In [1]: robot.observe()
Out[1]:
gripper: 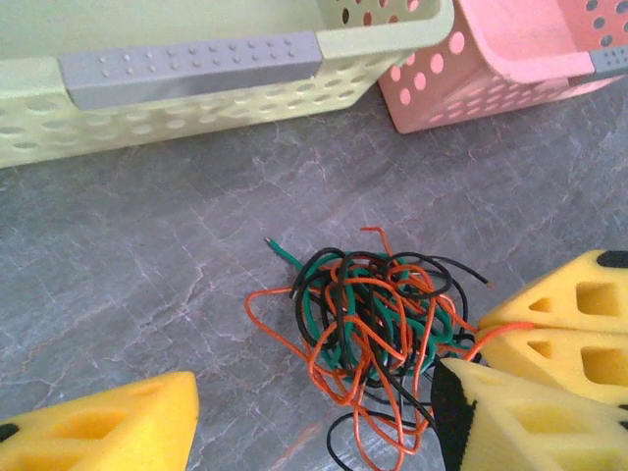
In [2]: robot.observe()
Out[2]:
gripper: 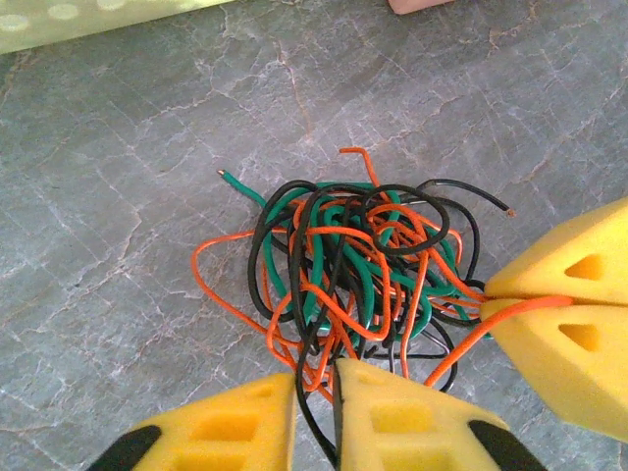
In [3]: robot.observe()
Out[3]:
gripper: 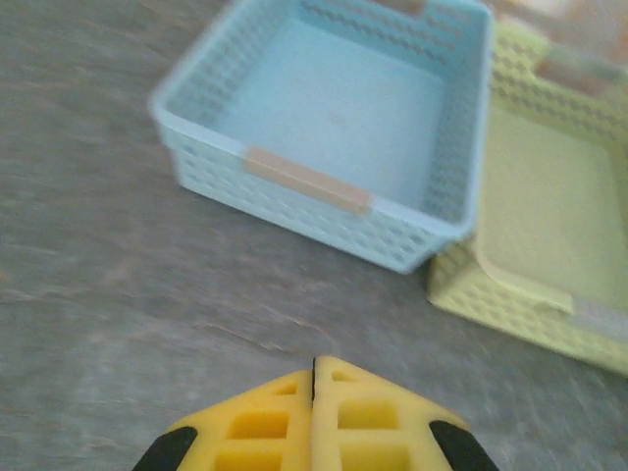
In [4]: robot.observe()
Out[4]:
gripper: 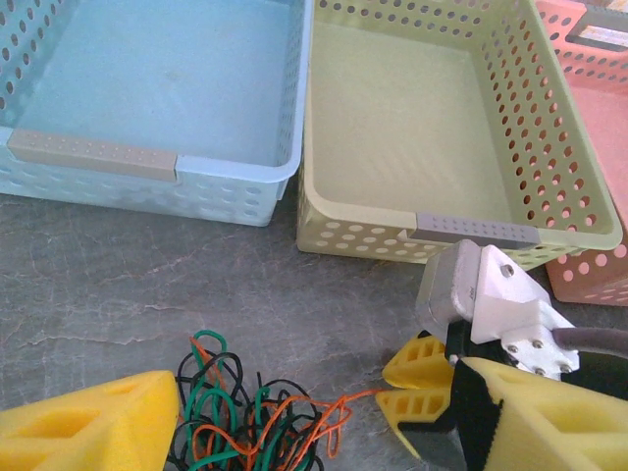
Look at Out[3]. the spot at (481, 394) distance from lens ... 11 inches
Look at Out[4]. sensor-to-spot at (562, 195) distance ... 12 inches
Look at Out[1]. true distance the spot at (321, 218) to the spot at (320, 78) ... 3 inches
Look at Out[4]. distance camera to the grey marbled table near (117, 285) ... 10 inches
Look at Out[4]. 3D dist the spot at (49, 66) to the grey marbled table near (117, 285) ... 8 inches
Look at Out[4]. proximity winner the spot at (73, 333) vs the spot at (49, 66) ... the spot at (73, 333)
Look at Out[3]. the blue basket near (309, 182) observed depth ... 9 inches
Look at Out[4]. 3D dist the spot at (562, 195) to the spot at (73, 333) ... 14 inches
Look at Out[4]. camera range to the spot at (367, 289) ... 11 inches
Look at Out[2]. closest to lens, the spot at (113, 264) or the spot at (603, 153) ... the spot at (113, 264)
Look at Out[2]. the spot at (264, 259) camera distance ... 6 inches
